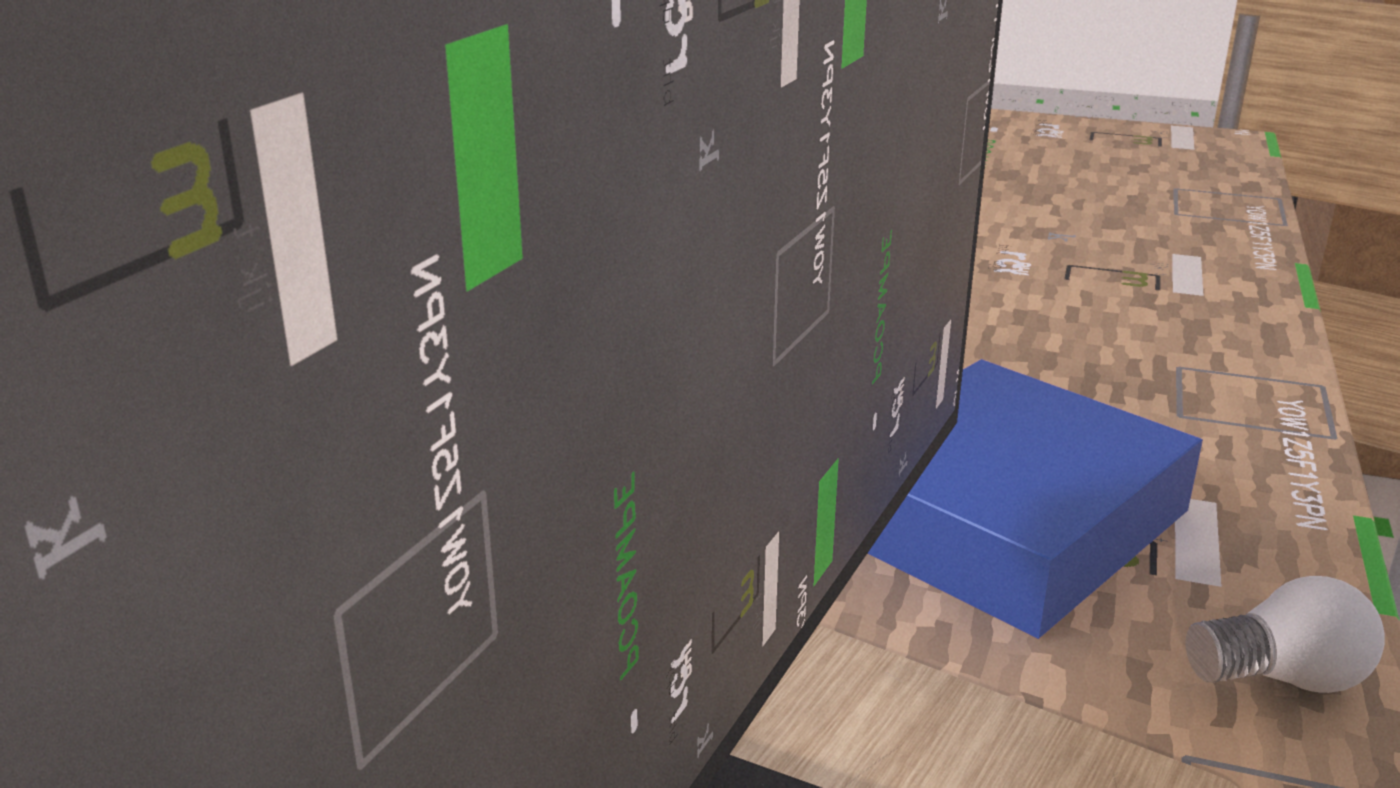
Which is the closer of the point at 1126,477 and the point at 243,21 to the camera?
the point at 243,21

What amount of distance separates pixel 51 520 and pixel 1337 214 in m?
2.275

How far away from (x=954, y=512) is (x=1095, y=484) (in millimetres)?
76

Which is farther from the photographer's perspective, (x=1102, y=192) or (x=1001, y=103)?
(x=1001, y=103)

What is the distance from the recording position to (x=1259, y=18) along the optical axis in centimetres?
178.1

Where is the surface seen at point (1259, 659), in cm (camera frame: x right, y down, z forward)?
(23.0, 10.9, 53.8)

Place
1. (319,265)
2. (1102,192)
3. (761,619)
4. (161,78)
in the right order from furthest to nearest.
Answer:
(1102,192), (761,619), (319,265), (161,78)

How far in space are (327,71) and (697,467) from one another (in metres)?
0.165

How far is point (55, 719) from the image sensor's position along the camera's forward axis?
0.521ft

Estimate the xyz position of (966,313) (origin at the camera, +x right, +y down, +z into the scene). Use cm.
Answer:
(11.1, -3.4, 54.6)

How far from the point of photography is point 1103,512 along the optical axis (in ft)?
1.982

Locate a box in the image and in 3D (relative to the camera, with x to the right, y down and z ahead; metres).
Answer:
(1037,498), at (0.158, 0.049, 0.615)

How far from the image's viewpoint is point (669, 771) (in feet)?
1.144

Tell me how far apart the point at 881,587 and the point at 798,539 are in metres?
0.232

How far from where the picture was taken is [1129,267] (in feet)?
3.236

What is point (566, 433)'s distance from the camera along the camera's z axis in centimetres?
25.8

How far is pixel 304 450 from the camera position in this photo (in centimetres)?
18.9

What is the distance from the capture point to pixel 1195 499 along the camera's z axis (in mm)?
697
